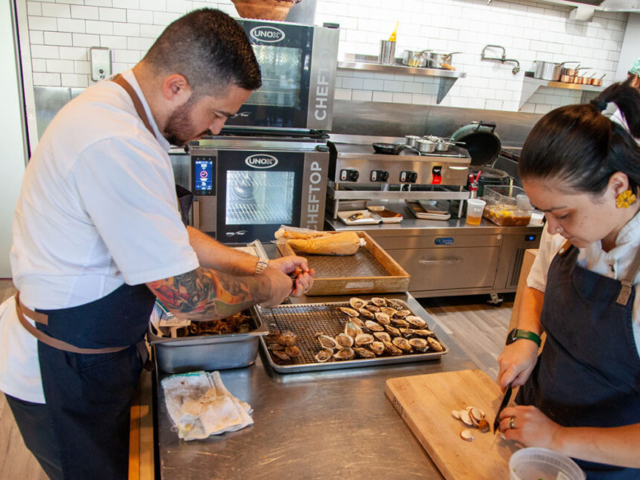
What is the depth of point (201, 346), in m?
1.83
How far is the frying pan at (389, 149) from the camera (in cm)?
471.5
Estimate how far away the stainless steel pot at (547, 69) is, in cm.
534.4
